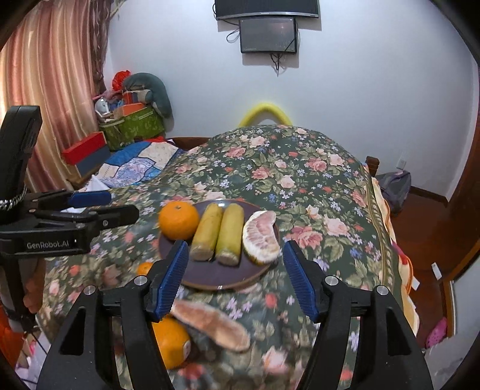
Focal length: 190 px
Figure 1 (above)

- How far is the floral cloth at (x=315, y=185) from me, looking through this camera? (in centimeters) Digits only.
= 41.1
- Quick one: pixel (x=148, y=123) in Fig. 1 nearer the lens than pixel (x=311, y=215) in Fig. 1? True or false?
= False
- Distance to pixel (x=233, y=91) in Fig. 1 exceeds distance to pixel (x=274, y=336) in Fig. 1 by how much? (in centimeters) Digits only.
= 111.5
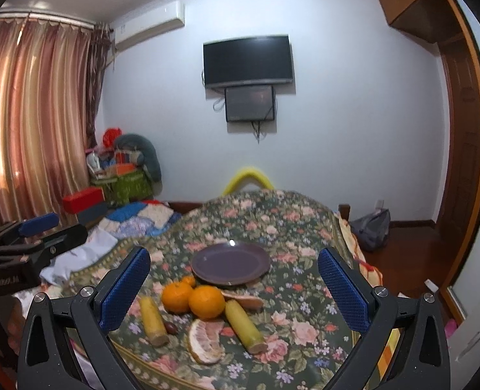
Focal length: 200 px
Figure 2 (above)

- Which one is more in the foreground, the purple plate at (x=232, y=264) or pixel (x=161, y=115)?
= purple plate at (x=232, y=264)
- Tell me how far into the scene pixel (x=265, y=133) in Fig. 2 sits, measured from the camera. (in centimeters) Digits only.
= 157.9
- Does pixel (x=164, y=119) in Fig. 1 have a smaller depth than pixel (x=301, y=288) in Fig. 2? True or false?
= False
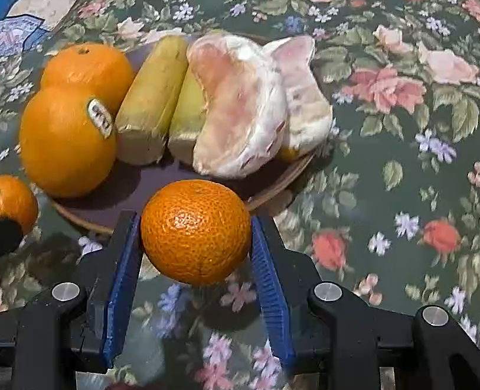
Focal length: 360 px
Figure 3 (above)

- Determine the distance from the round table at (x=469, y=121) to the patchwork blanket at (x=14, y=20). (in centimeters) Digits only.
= 97.8
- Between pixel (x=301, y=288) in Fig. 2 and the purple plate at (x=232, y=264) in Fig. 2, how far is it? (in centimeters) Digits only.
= 18.2
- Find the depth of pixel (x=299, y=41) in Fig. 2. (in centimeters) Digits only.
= 125.0
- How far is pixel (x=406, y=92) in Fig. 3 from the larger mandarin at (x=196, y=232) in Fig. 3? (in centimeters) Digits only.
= 18.9
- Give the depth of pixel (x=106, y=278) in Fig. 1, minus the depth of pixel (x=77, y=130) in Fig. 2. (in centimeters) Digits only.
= -116.2
